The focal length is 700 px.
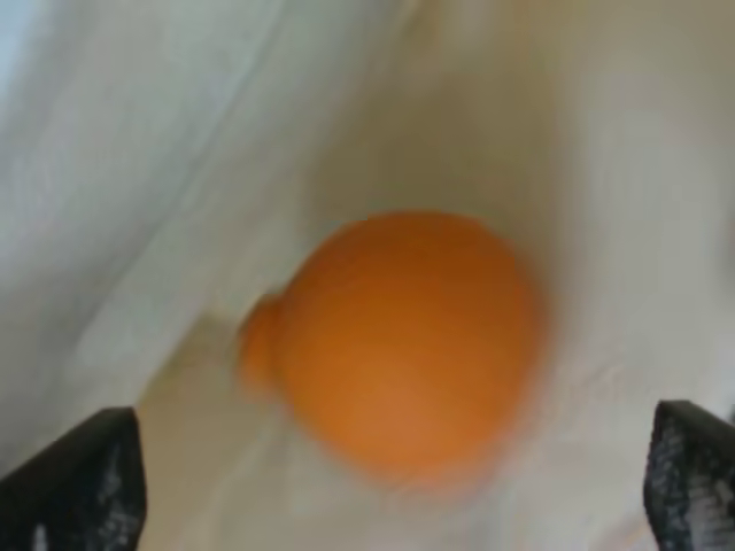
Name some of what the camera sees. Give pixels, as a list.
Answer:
- orange [402,338]
- cloth [173,138]

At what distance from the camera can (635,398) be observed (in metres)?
0.23

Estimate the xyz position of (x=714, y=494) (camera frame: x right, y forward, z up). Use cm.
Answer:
(4.9, 10.1, -3.1)

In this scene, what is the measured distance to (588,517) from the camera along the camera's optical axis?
0.23 m

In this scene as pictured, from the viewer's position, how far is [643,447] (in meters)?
0.23

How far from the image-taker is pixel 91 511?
0.324ft

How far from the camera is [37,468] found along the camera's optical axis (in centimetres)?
9.3

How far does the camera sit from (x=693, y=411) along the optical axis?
11.3 cm

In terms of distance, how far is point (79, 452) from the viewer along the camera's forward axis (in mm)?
98

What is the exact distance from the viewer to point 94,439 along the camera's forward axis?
102mm
